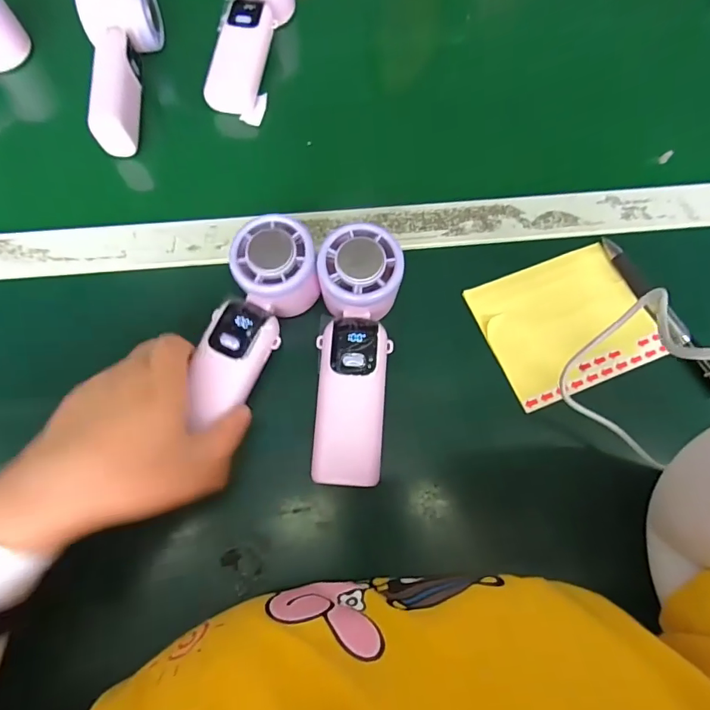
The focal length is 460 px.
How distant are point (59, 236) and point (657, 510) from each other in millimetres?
459

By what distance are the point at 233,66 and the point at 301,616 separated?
0.431 m

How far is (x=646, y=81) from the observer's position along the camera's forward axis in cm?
58.7

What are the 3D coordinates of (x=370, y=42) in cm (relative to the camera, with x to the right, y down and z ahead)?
(3.3, -67.1, 98.5)

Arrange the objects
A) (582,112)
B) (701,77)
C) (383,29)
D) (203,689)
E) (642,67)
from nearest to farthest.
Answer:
(203,689), (701,77), (642,67), (582,112), (383,29)

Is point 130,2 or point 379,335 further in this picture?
point 130,2

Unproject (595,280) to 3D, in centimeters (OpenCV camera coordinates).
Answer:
(18.5, -5.8, 35.3)

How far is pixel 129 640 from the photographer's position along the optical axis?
0.344m

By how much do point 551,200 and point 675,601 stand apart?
28.9cm

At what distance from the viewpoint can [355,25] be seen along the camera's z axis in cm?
96.7

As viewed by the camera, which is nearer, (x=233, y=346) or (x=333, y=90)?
(x=233, y=346)

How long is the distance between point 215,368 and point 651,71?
661mm

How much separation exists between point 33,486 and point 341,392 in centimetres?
16.4

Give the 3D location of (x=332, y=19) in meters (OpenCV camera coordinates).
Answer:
(-0.048, -0.705, 0.962)

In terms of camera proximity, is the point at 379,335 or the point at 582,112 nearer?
the point at 379,335

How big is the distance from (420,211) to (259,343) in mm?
176

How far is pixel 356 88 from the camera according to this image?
104.1 centimetres

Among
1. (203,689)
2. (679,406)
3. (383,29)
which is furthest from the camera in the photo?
(383,29)

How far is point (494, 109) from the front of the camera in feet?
2.505

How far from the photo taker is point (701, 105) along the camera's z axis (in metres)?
0.540

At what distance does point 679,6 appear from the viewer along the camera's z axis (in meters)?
0.557

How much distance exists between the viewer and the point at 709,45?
526 mm

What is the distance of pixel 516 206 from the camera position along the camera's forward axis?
37.6cm
